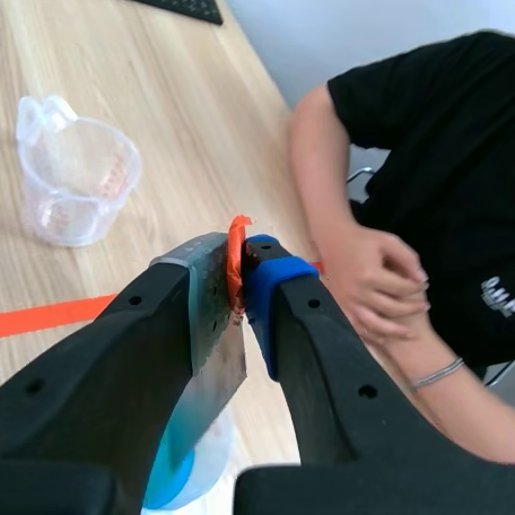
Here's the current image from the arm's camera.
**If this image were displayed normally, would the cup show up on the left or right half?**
left

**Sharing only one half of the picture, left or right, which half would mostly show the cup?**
left

